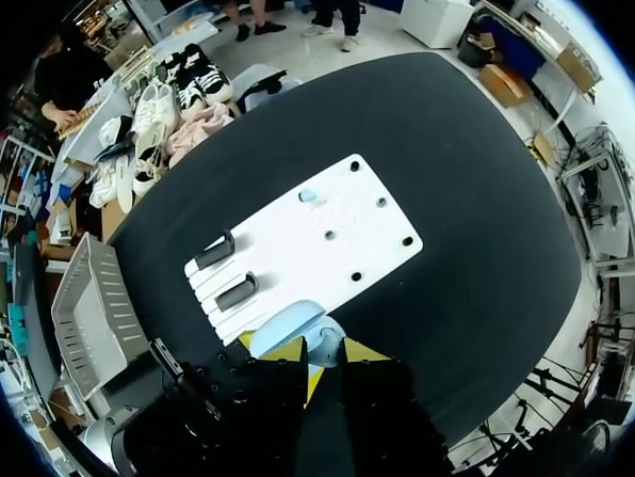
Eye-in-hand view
<question>If you stretched a string from the spot at pixel (440, 134) straight to the spot at pixel (327, 438), how long would it be? Don't use digits.</question>
<answer>Fifty-two centimetres</answer>
<question>need distance the spot at pixel (276, 256) to the spot at pixel (457, 415)
Don't use digits.</question>
<answer>Thirty-nine centimetres</answer>
<question>What's the depth to the spot at pixel (211, 160)? Don't use digits.</question>
<answer>Thirty-two centimetres</answer>
<question>Camera distance of the spot at pixel (457, 415)? Don't use digits.</question>
<answer>Twenty-three centimetres</answer>
